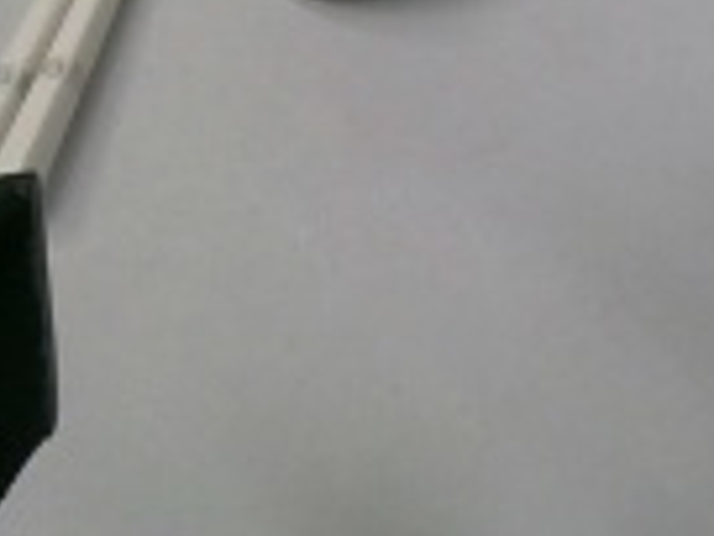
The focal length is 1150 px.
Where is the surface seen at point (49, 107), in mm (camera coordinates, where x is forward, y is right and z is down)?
(214, -56, -30)

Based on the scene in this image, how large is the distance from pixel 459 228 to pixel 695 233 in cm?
3.6

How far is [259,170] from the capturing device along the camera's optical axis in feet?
0.644

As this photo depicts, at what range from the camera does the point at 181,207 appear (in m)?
0.195

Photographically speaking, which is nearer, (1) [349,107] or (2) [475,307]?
(2) [475,307]

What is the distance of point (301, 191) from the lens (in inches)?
7.53

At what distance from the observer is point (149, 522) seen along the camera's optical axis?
0.162 metres

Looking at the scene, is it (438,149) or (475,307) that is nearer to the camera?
(475,307)

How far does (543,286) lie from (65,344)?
0.242ft

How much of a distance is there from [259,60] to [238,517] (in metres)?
0.090

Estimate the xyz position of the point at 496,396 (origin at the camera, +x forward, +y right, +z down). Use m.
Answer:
(0.160, 0.020, 0.017)

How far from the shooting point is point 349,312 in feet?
0.572

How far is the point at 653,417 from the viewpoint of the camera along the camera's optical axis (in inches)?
5.98

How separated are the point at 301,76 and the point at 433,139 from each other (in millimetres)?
32

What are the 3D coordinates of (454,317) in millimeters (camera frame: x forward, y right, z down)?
(169, 15, 7)

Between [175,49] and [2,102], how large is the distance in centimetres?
3.4

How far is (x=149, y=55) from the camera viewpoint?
0.222 meters

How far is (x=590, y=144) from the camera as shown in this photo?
18.3 centimetres

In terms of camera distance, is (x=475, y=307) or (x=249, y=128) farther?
(x=249, y=128)

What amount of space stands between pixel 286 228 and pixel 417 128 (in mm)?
28

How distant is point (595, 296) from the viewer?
0.543ft
